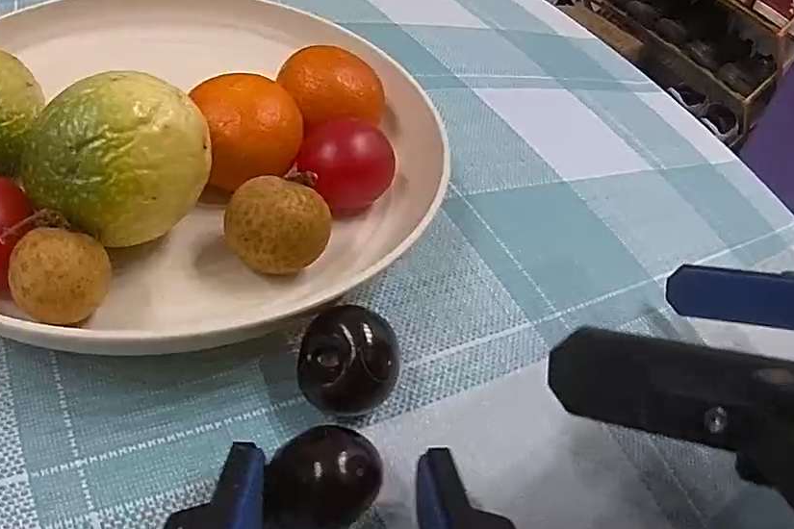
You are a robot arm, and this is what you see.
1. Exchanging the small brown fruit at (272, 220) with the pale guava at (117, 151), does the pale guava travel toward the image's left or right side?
right
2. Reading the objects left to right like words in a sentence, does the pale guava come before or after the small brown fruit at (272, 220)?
before
